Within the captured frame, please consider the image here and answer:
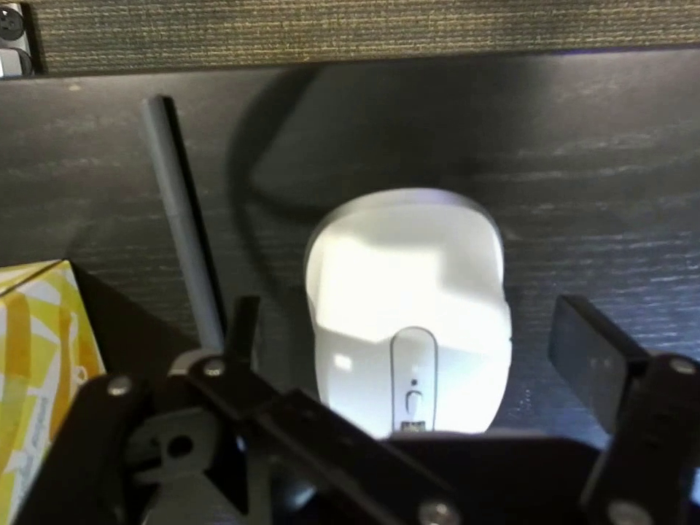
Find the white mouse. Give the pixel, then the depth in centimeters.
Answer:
(413,292), 14.8 centimeters

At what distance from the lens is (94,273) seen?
0.179m

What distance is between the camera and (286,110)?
6.42 inches

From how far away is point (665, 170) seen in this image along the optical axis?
0.172m

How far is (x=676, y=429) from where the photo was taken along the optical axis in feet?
0.307

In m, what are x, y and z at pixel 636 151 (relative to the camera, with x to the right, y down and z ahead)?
(0.087, -0.034, 0.170)

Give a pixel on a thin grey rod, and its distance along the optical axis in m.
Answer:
[182, 219], 0.168 m

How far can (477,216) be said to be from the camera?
0.507ft

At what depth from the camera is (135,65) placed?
83.2cm

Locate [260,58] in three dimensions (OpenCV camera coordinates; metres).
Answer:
(-0.141, -0.320, 0.833)

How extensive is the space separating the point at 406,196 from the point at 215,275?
0.073 meters

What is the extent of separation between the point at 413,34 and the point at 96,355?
0.772 metres

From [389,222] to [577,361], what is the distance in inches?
2.51

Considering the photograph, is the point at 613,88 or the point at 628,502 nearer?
the point at 628,502

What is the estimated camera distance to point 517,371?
19.6 cm

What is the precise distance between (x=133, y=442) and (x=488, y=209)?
0.127m

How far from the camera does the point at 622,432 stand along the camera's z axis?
92 mm

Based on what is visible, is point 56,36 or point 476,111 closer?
point 476,111

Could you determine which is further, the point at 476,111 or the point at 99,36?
the point at 99,36
